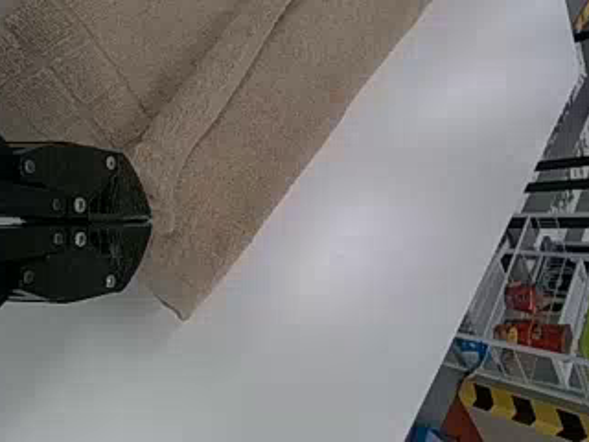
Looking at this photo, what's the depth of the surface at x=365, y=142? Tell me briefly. 15.9in.
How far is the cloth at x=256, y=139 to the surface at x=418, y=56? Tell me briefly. roughly 10.5in
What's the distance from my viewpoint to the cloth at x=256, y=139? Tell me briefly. The camera is 12.5in from the cloth at x=256, y=139.
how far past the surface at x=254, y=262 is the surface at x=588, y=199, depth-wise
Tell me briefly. Estimated 139.8in.
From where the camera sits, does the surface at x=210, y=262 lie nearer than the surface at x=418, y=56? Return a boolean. True
